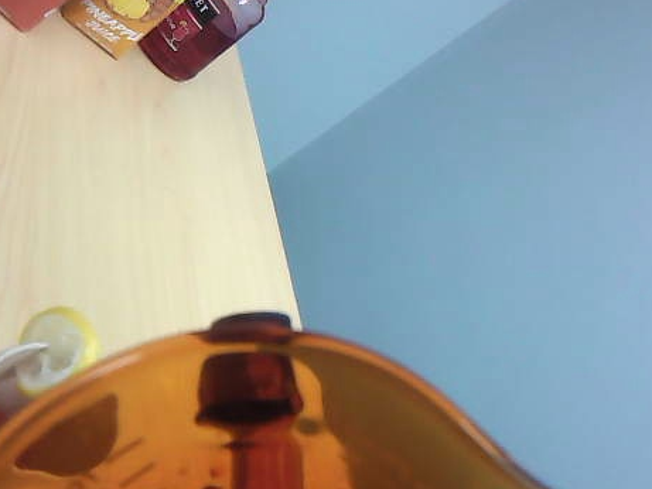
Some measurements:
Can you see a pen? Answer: No
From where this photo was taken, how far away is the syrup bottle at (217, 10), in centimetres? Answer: 75
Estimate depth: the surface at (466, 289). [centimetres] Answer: 198
